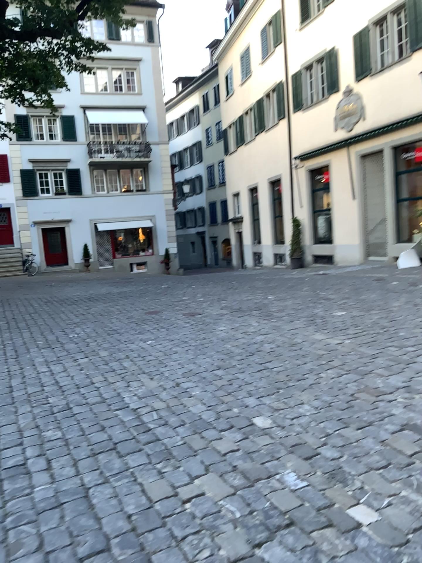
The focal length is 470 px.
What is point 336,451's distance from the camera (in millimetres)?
2609

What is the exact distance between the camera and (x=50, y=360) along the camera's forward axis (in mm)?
4719

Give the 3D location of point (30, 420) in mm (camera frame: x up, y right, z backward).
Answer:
(-1021, -1266, -3305)

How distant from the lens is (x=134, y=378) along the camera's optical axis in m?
4.08

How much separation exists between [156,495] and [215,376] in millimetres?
1782

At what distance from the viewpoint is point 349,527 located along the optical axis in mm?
1960

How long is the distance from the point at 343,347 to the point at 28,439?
3.01 metres

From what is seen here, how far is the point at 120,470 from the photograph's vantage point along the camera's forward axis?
254 centimetres

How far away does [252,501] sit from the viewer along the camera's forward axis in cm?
219

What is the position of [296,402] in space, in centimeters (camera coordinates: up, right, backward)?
(-91, 62, -334)

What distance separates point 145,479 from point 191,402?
1.04 metres

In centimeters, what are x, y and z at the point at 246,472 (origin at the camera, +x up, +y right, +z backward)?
(-103, 19, -244)

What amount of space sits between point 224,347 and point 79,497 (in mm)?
2787

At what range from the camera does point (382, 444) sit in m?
2.64

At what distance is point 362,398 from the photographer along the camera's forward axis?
3338mm

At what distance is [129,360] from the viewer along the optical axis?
4.63m

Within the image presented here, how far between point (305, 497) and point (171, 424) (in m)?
1.14
